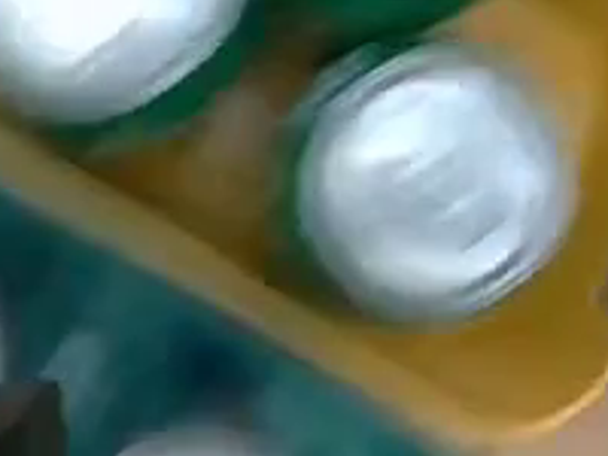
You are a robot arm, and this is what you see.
spatial distance the surface at column 302, row 22 to the surface at column 110, row 290 - 5.2 inches
3D distance between the surface at column 235, row 16 and the surface at column 275, row 13 - 0.7 inches
straight-line distance the surface at column 65, row 381 to the surface at column 80, row 408 - 0.4 inches
which nearer the surface at column 302, row 22 or the surface at column 80, row 408 - the surface at column 302, row 22
the surface at column 323, row 430 camera depth - 13.0 inches
closer: the surface at column 275, row 13 or the surface at column 65, row 381 - the surface at column 275, row 13
distance from camera to the surface at column 235, row 16 - 8.2 inches
depth to the surface at column 110, row 290 - 12.6 inches
